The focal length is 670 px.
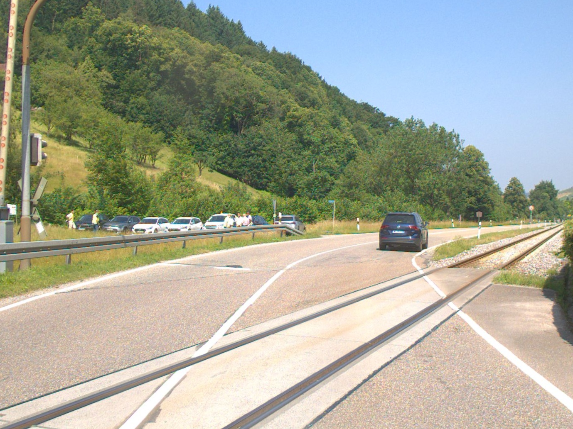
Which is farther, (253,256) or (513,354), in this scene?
(253,256)

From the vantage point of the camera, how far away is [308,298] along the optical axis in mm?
11525

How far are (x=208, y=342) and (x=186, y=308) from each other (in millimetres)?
2378

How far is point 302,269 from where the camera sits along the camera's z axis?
16.5 meters

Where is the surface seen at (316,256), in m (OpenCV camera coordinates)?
(1.00, 1.30, 21.89)

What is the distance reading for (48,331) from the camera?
7.84 m

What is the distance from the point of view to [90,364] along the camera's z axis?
6.47 meters

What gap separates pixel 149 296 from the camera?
431 inches

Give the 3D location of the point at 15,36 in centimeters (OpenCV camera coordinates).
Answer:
(-515, -324, 1288)

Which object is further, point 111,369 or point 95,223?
point 95,223

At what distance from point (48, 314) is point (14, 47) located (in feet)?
19.8

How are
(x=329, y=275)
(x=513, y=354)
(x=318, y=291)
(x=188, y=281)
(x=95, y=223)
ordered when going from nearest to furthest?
1. (x=513, y=354)
2. (x=318, y=291)
3. (x=188, y=281)
4. (x=329, y=275)
5. (x=95, y=223)

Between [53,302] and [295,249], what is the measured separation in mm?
15128

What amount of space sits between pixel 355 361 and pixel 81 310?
457cm

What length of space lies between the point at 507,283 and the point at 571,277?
2348 mm

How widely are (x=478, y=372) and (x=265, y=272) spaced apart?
9.63 metres

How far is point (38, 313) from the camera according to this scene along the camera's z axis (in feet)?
30.4

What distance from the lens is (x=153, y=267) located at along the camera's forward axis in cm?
1572

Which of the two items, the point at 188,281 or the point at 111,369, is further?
the point at 188,281

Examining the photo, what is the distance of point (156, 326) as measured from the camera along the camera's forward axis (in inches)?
335

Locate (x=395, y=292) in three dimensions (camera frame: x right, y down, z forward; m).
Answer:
(1.99, 1.36, 12.19)

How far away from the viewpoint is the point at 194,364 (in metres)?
6.68

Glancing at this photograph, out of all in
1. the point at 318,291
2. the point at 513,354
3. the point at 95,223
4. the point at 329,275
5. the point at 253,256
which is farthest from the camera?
the point at 95,223
